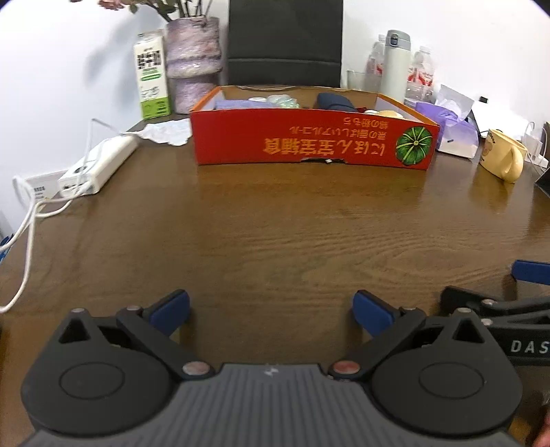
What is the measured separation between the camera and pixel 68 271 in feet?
0.552

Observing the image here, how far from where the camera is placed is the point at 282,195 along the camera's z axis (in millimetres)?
252

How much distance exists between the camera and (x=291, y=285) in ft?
0.550

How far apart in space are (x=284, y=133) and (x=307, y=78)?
319 millimetres

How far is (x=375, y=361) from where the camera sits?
0.061 m

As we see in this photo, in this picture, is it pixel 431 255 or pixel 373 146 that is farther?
pixel 373 146

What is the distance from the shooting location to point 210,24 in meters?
0.419

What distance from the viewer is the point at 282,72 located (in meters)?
0.493

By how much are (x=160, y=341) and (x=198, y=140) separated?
0.849 ft

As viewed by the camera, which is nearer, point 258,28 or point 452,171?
point 452,171

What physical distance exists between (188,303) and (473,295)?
17.0 cm

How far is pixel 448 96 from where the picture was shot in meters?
0.395

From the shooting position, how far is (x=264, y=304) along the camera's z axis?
156 mm

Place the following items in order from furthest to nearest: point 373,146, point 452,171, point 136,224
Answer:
point 452,171 > point 373,146 > point 136,224

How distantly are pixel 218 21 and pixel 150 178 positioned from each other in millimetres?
441

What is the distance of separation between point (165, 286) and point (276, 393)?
0.137 metres

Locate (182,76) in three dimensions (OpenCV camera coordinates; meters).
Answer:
(-0.199, -0.340, 0.470)

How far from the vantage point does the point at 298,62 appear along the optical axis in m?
0.477

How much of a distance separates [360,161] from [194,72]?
0.414m

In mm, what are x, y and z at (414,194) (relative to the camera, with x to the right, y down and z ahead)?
(163, -41, 262)

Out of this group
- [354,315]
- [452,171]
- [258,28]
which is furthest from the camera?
[258,28]

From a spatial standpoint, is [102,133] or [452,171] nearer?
[452,171]

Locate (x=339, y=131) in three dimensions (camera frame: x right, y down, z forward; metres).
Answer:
(0.079, -0.116, 0.280)
